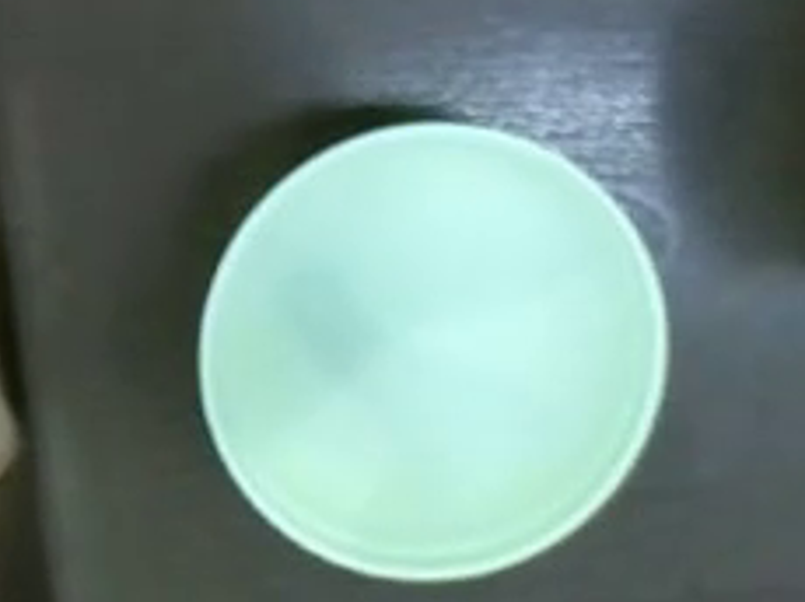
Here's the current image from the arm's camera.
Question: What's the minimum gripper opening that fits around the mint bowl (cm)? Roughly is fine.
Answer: 13

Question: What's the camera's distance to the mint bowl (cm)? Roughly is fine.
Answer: 35

